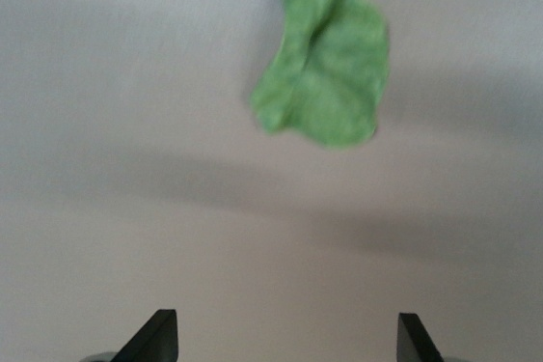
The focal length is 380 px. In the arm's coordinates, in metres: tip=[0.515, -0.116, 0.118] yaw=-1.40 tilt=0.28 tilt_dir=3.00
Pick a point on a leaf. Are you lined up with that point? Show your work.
Leaf: pixel (326, 64)
Where the gripper would land: (311, 215)
Gap right in the picture: about 0.012 m
Gap up in the picture: about 0.107 m
Picture right, in the arm's axes = (cos(yaw), sin(yaw)) = (cos(-1.40), sin(-1.40)) = (0.170, -0.985)
Picture up, in the arm's axes = (-sin(yaw), cos(yaw)) = (0.985, 0.170)
Move = gap right * picture right + gap up * picture up = 0.012 * (0.170, -0.985) + 0.107 * (0.985, 0.170) = (0.107, 0.006) m
Goal = tip + move = (0.515, -0.116) + (0.107, 0.006) = (0.622, -0.110) m
Length of the move = sqrt(0.107^2 + 0.006^2) = 0.107 m
Lined up (within 0.02 m)? 0.107 >= 0.02, so no
